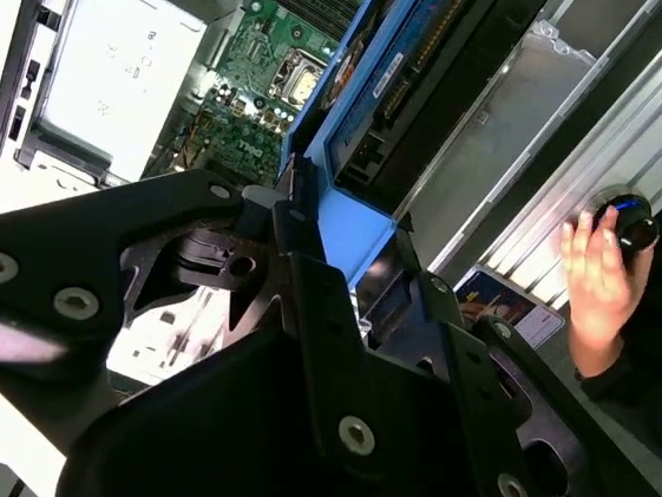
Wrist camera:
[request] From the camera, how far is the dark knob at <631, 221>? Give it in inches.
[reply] 20.4 inches
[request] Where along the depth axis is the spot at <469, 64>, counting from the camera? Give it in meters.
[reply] 0.127 meters
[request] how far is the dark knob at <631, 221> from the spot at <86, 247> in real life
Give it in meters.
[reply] 0.577 meters
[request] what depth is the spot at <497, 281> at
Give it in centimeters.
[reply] 58.7 centimeters
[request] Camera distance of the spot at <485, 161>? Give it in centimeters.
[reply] 41.2 centimeters
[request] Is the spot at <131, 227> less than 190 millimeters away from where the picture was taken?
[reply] yes
